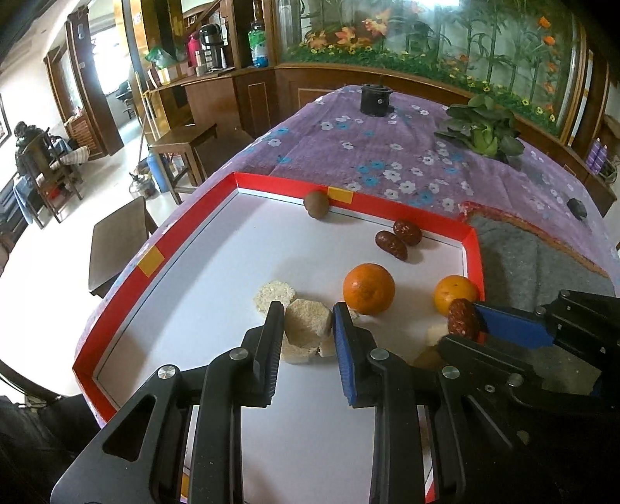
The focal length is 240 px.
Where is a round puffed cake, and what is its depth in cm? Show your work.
Pixel: (272, 295)
Opposite edges: (254, 304), (293, 288)
Size in pixels = sqrt((293 - 254)^2 + (304 - 288)^2) = 42 px
True size ≈ 2.8 cm
Depth = focal length * true size / size in pixels = 240 * 2.8 / 42 = 16.0 cm
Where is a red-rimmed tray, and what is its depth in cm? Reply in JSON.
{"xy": [155, 254], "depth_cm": 17.8}
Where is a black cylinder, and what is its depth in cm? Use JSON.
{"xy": [374, 99], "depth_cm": 38.9}
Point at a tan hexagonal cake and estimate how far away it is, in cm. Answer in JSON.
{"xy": [308, 324], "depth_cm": 11.0}
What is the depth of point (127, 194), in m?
1.537
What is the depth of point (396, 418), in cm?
4.9
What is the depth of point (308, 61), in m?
1.015
